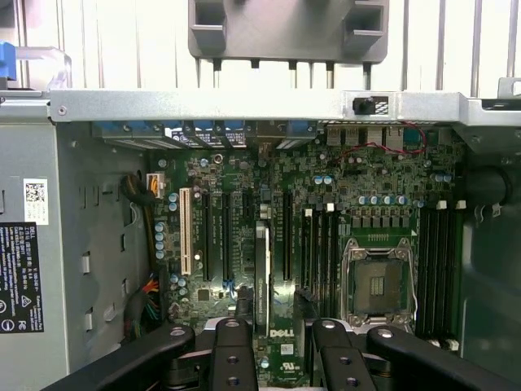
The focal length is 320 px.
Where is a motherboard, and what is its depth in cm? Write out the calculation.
Position in the image: (339, 219)
Edge pixels: (167, 272), (450, 239)
Span in pixels = sqrt((450 - 167)^2 + (272 - 239)^2) = 285 px
Physical span: about 29.6 cm
Distance = focal length * physical span / span in pixels = 320 * 29.6 / 285 = 33.2 cm
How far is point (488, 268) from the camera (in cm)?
30.3
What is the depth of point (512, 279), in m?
0.275
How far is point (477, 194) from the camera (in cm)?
31.4
